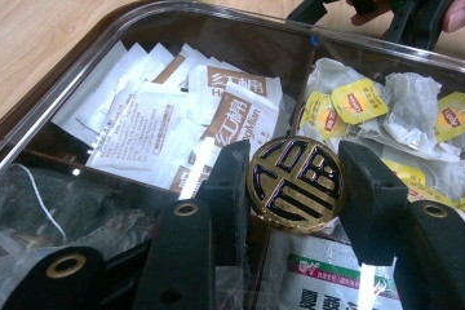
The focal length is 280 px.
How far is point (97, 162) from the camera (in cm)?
15.0
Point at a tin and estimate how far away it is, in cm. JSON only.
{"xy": [446, 63], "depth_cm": 17.2}
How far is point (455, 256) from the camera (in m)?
0.056
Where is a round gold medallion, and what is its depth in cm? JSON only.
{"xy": [297, 182], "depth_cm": 8.8}
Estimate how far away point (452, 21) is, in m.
0.193
